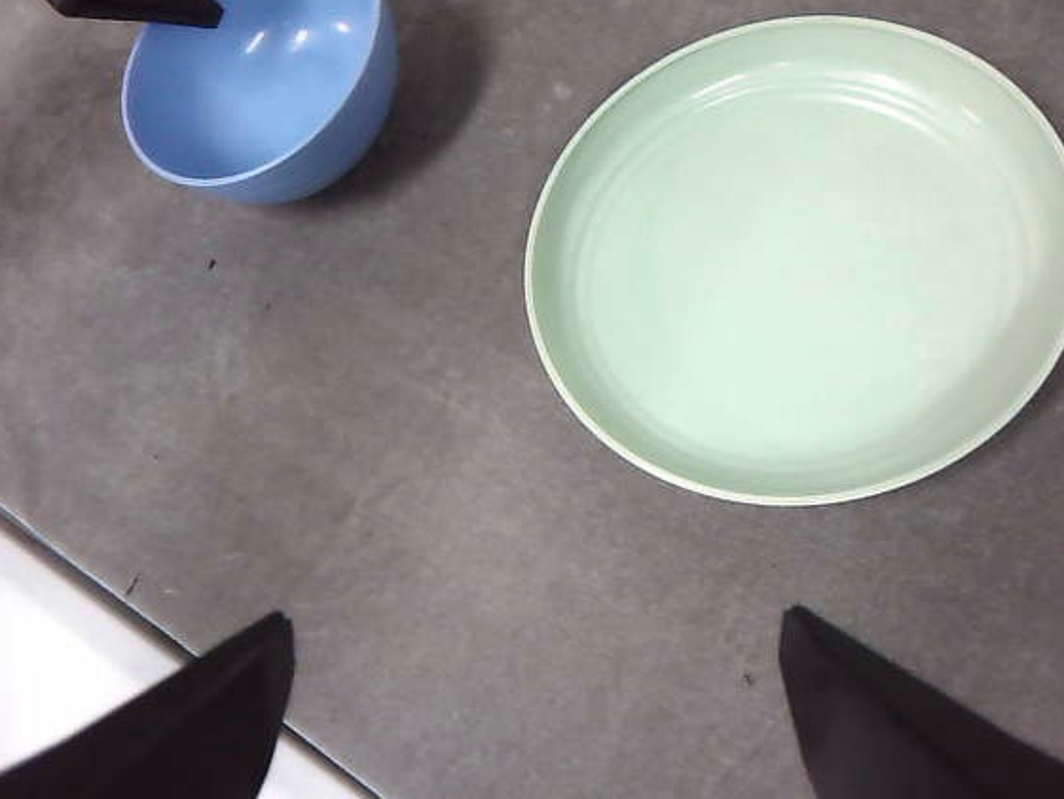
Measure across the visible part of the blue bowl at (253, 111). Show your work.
True span ≈ 12.7 cm
Opposite edges: (124, 91), (393, 91)
Span in the image = 393 - 124 = 269 px
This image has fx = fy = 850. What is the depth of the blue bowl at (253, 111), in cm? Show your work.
Depth = focal length × true span / span in the image = 850 × 12.7 / 269 = 40.1 cm
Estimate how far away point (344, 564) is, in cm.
35.6
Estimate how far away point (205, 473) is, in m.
0.39
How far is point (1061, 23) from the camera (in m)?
0.34
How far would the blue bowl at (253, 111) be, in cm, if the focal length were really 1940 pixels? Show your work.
Depth = focal length × true span / span in the image = 1940 × 12.7 / 269 = 91.6 cm
